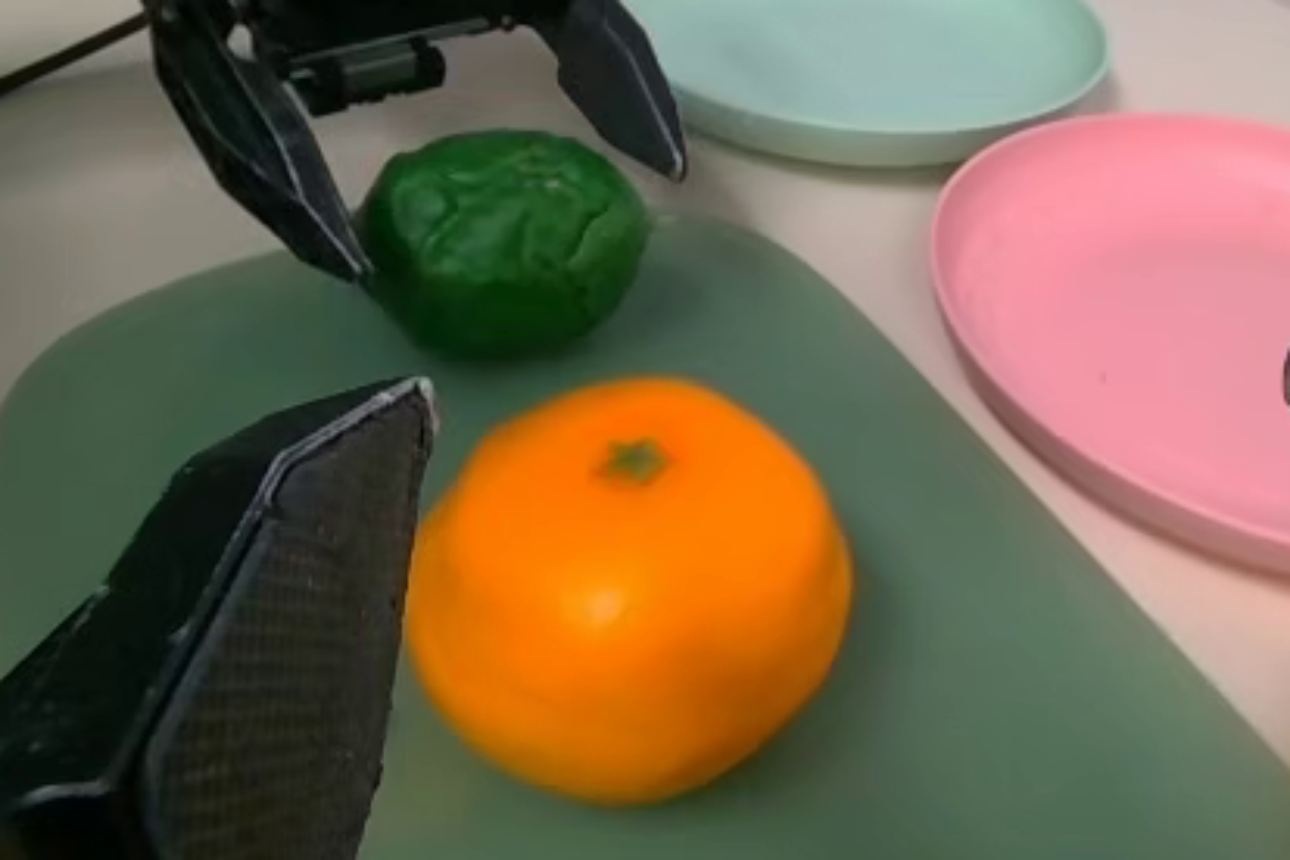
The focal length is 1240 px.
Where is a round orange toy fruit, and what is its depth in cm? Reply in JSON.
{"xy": [627, 568], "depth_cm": 18.7}
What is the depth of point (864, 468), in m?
0.291
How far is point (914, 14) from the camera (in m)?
0.507
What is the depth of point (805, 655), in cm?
19.8
